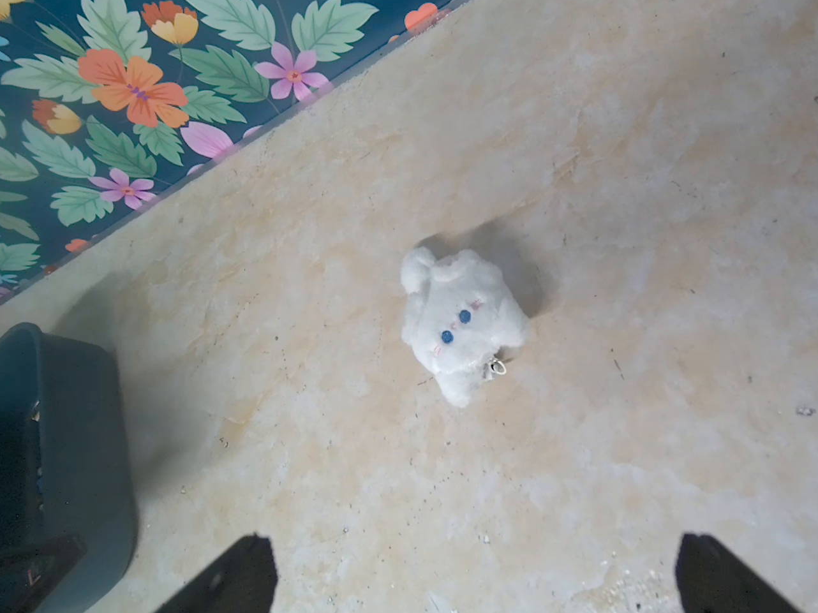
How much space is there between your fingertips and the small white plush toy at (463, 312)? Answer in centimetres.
around 15.9 cm
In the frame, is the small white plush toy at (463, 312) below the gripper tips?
no
